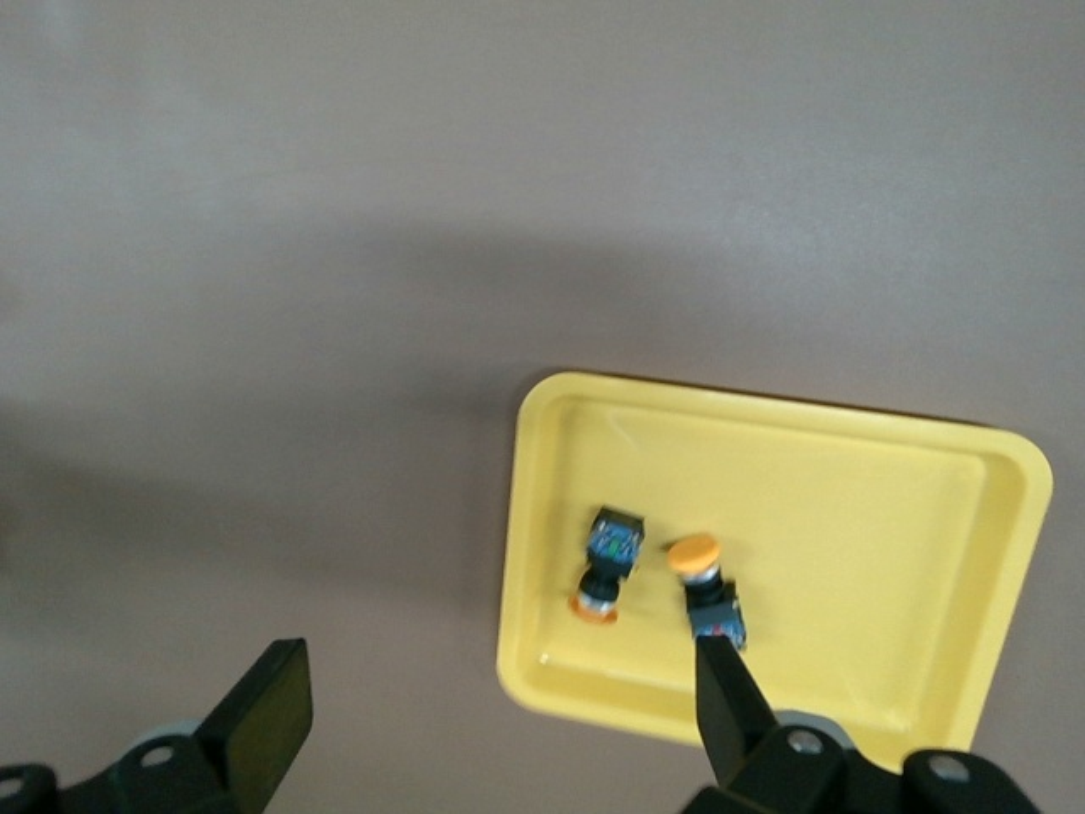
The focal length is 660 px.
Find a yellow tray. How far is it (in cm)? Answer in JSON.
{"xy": [875, 533], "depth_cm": 45.1}
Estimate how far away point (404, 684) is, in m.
0.551
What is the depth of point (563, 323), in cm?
45.2
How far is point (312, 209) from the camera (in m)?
0.465
